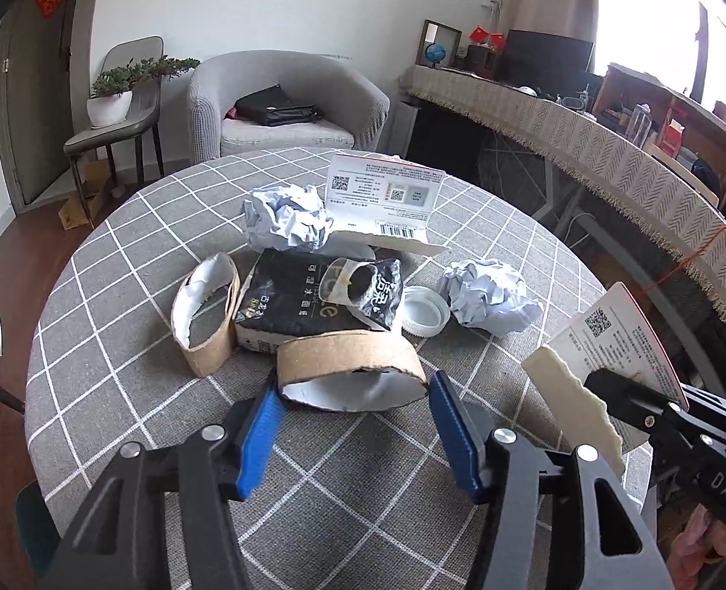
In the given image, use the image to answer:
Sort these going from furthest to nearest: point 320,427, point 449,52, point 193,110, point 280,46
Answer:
point 449,52 → point 280,46 → point 193,110 → point 320,427

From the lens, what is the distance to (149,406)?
0.332ft

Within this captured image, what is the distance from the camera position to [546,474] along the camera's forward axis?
6.1cm

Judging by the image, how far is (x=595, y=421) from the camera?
82mm

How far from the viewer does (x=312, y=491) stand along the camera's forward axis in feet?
0.312

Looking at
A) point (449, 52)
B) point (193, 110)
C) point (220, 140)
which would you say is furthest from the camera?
point (449, 52)

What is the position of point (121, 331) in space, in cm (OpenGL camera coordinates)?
(-12.8, -1.9, -12.2)

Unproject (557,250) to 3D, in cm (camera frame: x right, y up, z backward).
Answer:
(21.5, 5.0, -28.3)

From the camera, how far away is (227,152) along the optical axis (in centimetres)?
82.9

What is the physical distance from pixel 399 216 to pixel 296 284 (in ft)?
0.328

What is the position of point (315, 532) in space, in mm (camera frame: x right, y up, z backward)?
(-17, -86, -83)

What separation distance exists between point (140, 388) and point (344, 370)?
0.096m

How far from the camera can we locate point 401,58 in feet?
4.135

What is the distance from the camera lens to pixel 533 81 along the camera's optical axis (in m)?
1.036

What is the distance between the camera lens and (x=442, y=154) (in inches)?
57.31

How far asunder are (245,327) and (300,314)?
0.082ft

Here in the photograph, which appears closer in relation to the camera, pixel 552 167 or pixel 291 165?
pixel 291 165

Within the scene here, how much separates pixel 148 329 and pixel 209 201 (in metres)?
0.139

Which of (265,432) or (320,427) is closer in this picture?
(265,432)

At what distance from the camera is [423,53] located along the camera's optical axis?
1.228 meters

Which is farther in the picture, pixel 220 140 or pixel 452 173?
pixel 452 173

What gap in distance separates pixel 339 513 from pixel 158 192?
10.99 inches

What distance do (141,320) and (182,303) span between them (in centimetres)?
3.5
